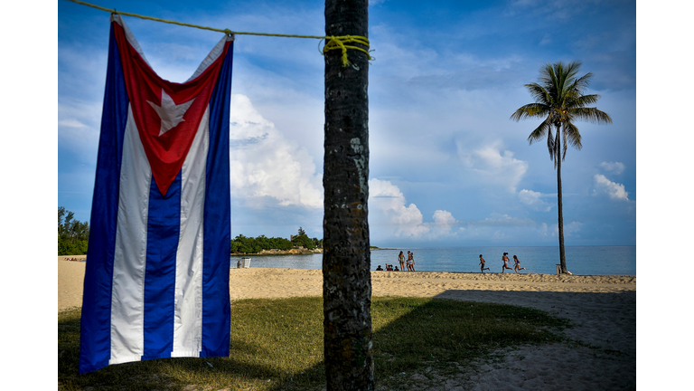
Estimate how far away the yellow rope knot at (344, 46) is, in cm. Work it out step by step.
Opposite edges: (322, 52), (369, 50)
Real size ≈ 35.2 cm
Size in pixels = sqrt((369 - 322)^2 + (52 - 50)^2) = 47 px
Focal length ≈ 370 px
Distance = focal length * real size / size in pixels = 370 * 35.2 / 47 = 277.1 cm
